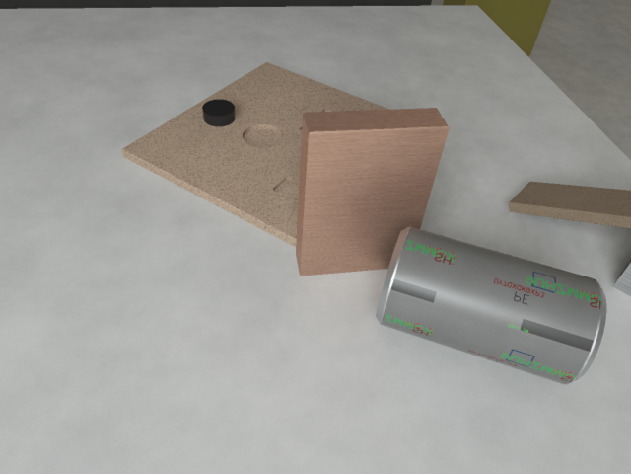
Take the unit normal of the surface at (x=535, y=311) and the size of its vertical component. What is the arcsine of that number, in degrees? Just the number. 54
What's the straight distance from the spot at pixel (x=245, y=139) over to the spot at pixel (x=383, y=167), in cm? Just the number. 20.6
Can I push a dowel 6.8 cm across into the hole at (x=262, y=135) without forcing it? No.
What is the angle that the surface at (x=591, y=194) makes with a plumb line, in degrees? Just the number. 65
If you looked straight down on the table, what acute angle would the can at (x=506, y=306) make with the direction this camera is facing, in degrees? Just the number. 74
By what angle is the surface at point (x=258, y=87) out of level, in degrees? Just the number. 0
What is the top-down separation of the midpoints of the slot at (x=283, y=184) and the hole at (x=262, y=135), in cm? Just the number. 7.2
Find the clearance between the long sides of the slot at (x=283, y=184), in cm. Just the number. 0.8
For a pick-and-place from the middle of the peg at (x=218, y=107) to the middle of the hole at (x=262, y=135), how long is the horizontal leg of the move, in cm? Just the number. 5.0
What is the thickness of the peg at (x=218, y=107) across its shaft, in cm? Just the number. 3.0
